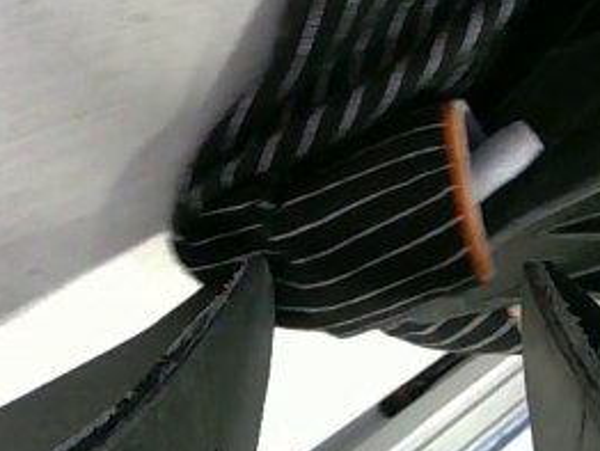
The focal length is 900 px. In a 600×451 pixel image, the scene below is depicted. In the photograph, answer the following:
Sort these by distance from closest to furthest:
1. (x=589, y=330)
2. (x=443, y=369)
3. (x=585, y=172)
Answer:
1. (x=589, y=330)
2. (x=585, y=172)
3. (x=443, y=369)

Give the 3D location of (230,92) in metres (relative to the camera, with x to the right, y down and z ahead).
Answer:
(-0.011, -0.022, 0.153)

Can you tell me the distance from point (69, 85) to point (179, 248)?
4.3 cm

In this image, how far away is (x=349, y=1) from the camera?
14.9cm

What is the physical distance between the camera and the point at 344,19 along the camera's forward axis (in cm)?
15.1

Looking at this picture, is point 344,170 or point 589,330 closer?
point 589,330

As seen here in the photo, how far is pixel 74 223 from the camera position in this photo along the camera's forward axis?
14.8 centimetres

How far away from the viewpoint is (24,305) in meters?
0.15

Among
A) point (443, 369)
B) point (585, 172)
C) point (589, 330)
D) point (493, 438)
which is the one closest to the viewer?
point (589, 330)

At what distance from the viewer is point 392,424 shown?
0.29 meters

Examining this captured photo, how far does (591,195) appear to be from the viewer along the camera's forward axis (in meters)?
0.15

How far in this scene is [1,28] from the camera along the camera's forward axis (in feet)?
0.39

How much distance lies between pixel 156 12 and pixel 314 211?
0.04m

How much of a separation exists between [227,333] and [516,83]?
7.7 cm

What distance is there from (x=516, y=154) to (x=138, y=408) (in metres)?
0.09

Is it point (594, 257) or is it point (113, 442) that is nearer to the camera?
point (113, 442)

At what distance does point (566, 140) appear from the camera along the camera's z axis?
0.489 feet

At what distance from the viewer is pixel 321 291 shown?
158mm

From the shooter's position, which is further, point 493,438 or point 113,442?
point 493,438

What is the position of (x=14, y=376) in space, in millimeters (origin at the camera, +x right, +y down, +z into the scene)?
(-47, 25, 160)

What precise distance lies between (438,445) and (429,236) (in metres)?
0.20

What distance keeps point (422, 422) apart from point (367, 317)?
6.36 inches

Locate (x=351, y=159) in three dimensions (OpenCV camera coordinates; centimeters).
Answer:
(0.9, -1.2, 15.6)
